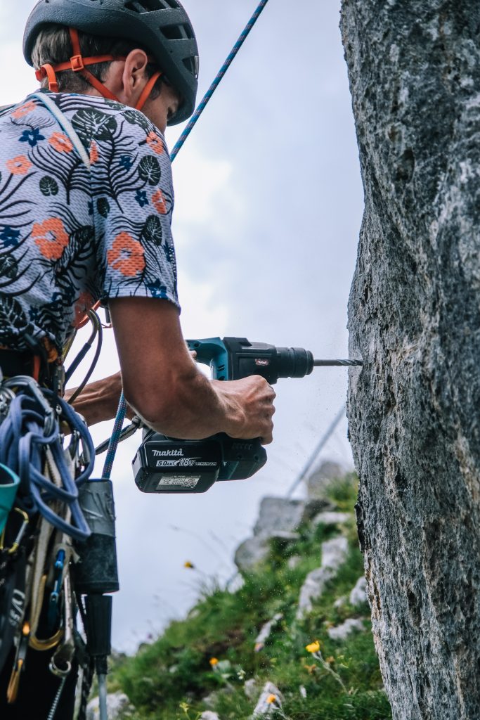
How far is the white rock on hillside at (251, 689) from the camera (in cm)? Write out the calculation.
Endpoints: (252, 678), (251, 699)
Actual size ≈ 14.4 cm
Size in pixels = √((252 − 251)² + (699 − 678)²) = 21 px
Focal length ≈ 790 px
Depth = focal length × actual size / size in pixels = 790 × 14.4 / 21 = 541.7 cm
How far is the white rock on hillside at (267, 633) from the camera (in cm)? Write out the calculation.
Endpoints: (279, 613), (254, 651)
Actual size ≈ 37.0 cm
Size in pixels = √((279 − 254)² + (651 − 613)²) = 45 px
Depth = focal length × actual size / size in pixels = 790 × 37.0 / 45 = 649.6 cm
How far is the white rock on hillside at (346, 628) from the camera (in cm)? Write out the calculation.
Endpoints: (329, 637), (362, 621)
Actual size ≈ 26.3 cm
Size in pixels = √((362 − 329)² + (637 − 621)²) = 37 px
Depth = focal length × actual size / size in pixels = 790 × 26.3 / 37 = 561.5 cm
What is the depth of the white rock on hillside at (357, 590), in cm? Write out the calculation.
Endpoints: (359, 578), (359, 606)
Actual size ≈ 21.8 cm
Size in pixels = 606 − 578 = 28 px
Depth = focal length × actual size / size in pixels = 790 × 21.8 / 28 = 615.1 cm
